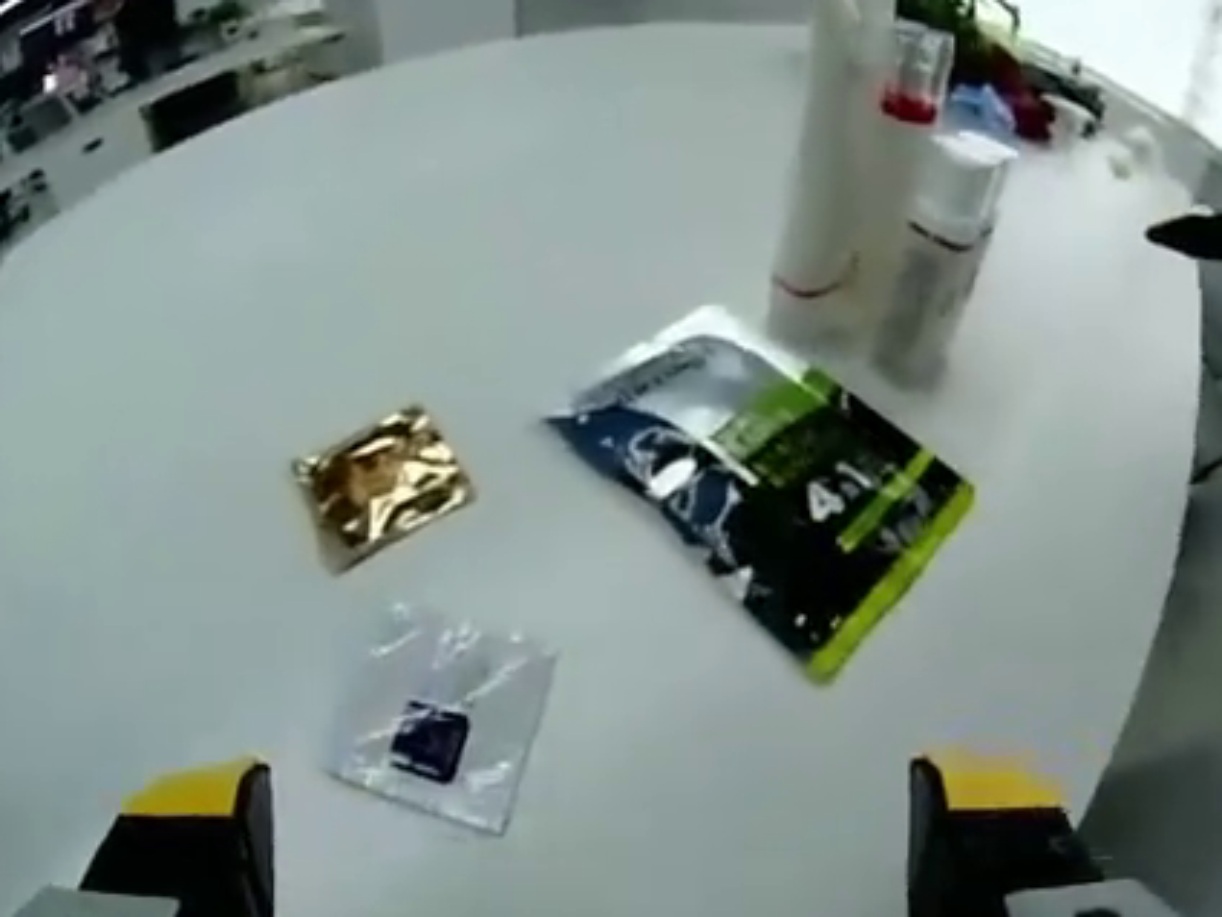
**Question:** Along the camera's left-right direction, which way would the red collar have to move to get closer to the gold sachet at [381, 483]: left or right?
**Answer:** Left

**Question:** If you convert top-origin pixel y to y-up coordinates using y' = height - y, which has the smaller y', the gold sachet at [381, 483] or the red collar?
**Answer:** The gold sachet

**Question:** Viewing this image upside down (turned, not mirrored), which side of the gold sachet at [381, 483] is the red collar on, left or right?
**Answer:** Left

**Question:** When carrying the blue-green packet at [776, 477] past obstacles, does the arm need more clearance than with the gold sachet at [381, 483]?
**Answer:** Yes

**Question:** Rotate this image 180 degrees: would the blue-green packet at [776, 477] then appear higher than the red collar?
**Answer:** Yes

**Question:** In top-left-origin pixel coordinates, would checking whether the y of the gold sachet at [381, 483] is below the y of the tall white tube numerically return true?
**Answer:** No

